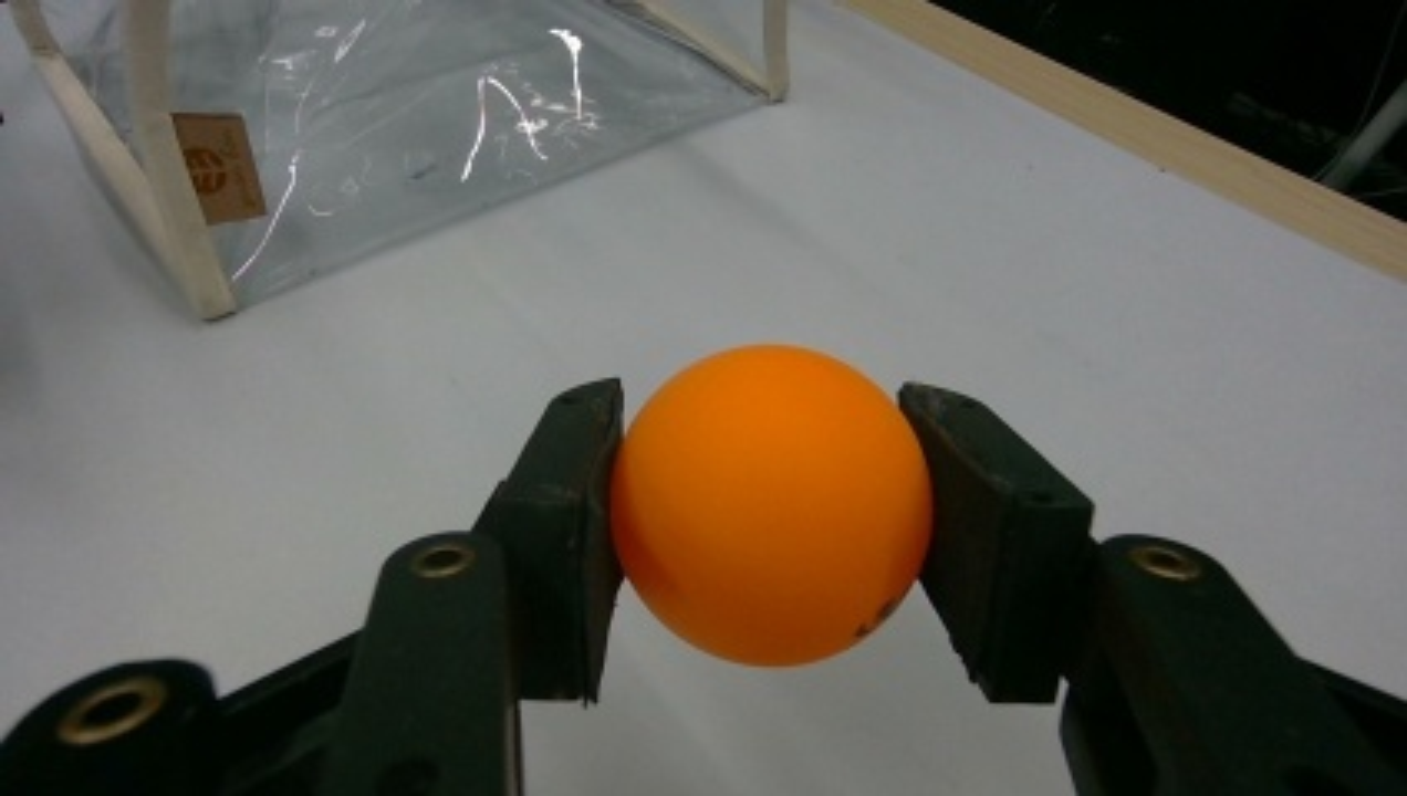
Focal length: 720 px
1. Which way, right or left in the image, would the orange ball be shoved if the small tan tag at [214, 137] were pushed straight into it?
Right
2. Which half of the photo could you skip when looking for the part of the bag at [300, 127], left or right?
Right
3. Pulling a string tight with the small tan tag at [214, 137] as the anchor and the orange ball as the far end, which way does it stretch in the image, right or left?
Right
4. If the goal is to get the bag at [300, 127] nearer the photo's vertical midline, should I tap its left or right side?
Left
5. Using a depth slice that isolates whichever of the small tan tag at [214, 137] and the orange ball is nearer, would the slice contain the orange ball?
Yes
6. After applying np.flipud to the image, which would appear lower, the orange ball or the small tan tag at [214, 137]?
The small tan tag
